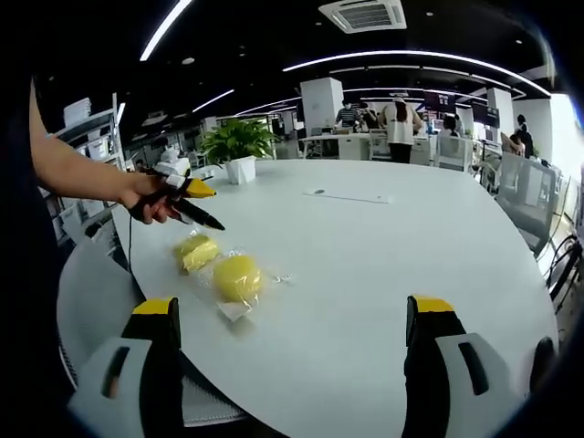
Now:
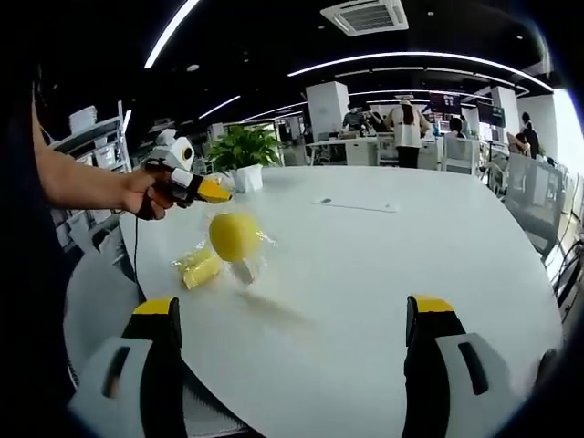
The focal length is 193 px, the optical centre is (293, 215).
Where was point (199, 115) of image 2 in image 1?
[192, 108]
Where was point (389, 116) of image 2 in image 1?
[382, 113]
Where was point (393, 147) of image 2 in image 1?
[386, 143]
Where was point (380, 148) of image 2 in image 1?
[373, 144]
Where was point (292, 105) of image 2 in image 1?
[286, 100]
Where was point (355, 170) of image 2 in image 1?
[348, 164]
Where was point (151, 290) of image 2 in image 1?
[145, 280]
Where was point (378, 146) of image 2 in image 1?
[370, 142]
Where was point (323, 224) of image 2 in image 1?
[317, 215]
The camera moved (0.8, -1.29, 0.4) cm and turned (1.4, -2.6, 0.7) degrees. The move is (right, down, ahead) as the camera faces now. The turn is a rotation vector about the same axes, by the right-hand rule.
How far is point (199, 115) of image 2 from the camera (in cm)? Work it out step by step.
In image 1: (192, 108)
Lens distortion: too large to triangulate
Depth ≈ 544.1 cm
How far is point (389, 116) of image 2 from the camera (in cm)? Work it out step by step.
In image 1: (382, 113)
Lens distortion: too large to triangulate
Depth ≈ 220.6 cm
